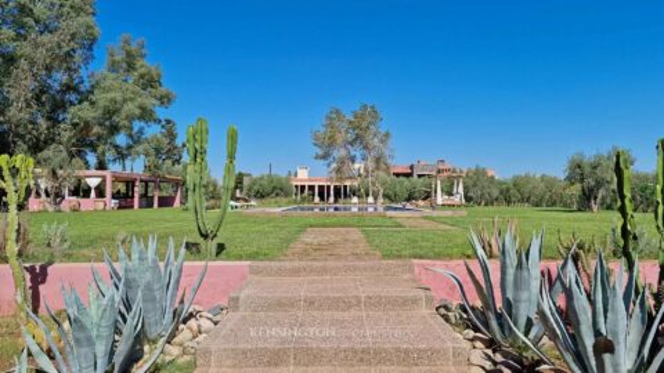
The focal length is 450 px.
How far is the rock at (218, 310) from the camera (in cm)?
499.2
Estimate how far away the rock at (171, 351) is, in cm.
392.5
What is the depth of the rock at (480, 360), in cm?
375.9
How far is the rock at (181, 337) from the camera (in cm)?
422.7
